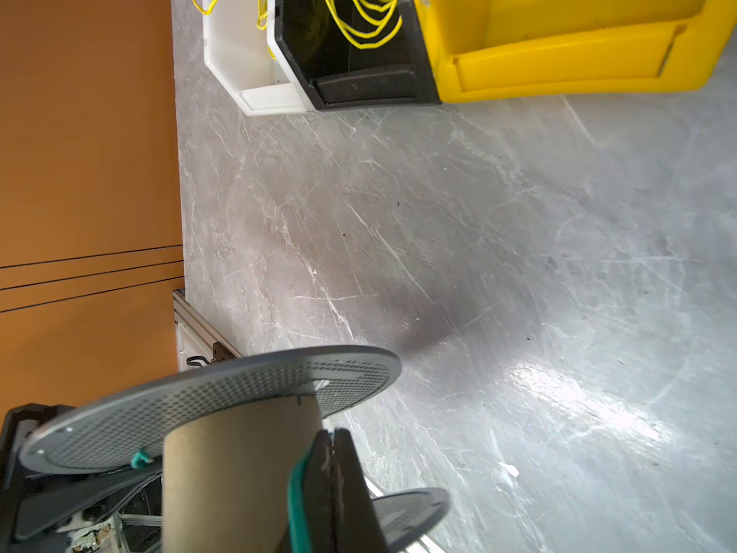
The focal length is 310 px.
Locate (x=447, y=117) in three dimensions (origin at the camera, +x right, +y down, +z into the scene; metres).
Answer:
(0.058, -0.113, 0.242)

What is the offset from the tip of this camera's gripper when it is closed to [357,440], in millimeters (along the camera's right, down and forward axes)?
(-3, 132, 275)

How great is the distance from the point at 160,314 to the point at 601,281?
789 millimetres

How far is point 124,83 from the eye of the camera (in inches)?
19.50

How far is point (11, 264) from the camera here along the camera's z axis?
0.452 metres

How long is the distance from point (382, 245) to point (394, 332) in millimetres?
80

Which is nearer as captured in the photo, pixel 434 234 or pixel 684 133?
pixel 684 133

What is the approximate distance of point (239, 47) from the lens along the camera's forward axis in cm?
31.1

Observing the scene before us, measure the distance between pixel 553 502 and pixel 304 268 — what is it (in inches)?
11.69

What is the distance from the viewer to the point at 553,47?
0.161 meters

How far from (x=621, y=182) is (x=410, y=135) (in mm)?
142

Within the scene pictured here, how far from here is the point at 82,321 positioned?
558 mm

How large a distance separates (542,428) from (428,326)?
104 mm

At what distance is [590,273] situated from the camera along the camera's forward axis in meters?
0.209

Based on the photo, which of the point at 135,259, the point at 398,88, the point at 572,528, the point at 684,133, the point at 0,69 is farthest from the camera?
the point at 135,259

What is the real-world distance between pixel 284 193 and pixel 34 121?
442 millimetres

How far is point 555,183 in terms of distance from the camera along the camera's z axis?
0.211 metres

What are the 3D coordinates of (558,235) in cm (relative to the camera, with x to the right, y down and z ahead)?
(12.0, -2.5, 21.5)

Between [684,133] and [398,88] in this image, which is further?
[398,88]

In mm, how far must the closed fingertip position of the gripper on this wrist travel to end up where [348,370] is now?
51

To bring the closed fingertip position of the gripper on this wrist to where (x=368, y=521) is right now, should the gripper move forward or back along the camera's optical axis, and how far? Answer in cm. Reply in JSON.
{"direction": "back", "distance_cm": 3.2}

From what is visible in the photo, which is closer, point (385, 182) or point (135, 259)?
point (385, 182)

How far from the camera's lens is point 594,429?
8.82 inches

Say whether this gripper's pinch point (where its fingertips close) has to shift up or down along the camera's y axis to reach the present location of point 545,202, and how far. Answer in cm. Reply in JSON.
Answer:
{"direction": "up", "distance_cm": 9.3}

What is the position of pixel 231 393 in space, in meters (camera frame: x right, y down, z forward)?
(-0.057, 0.045, 0.123)

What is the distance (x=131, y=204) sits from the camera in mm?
561

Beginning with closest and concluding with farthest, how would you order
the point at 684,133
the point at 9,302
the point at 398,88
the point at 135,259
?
the point at 684,133, the point at 398,88, the point at 9,302, the point at 135,259
